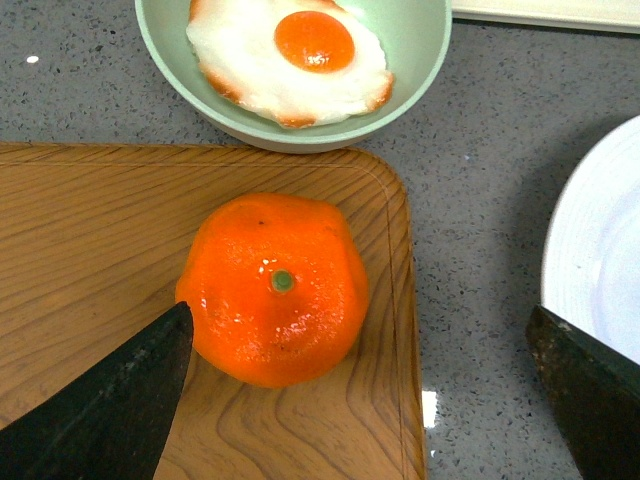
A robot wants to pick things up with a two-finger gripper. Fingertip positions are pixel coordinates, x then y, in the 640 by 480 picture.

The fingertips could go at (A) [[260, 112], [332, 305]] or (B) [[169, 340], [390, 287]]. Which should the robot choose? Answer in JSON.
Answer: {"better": "B", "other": "finger_hits_object"}

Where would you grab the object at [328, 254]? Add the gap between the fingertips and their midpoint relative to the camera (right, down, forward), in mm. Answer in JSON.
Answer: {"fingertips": [[158, 273], [384, 302]], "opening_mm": 90, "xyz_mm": [-18, 17, 159]}

